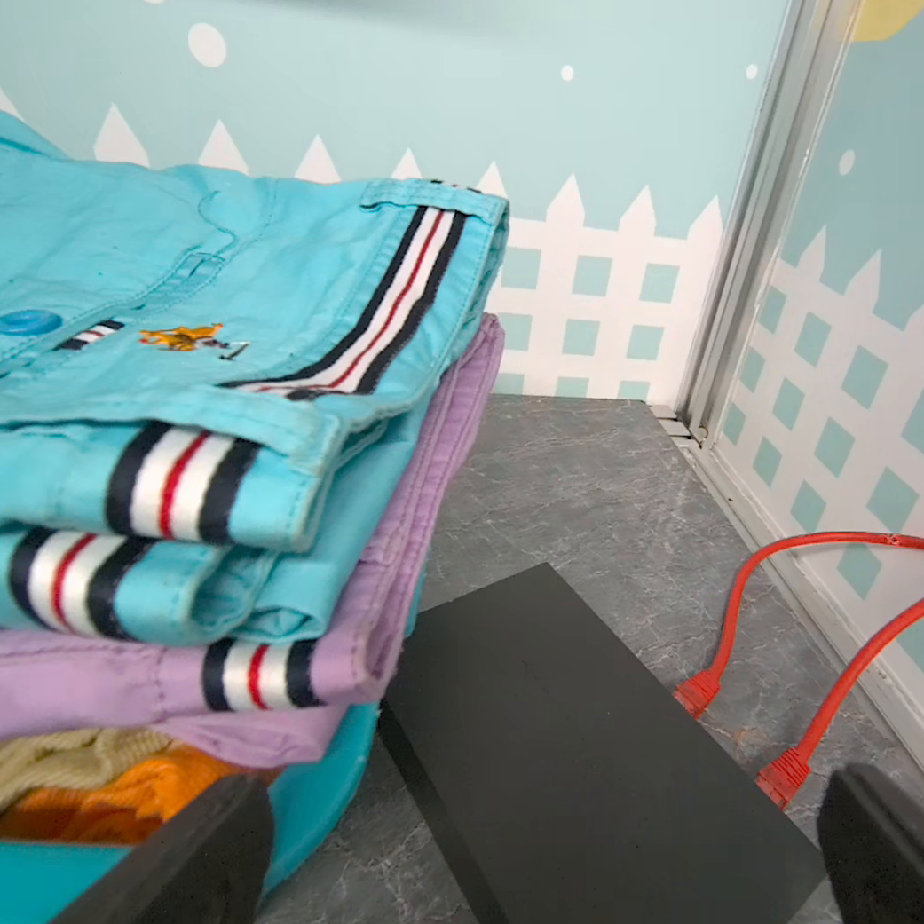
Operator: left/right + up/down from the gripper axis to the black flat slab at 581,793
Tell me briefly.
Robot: You'd move 1.1 cm to the right and 9.4 cm down.
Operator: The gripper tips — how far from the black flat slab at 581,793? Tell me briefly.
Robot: Close to 12.3 cm.
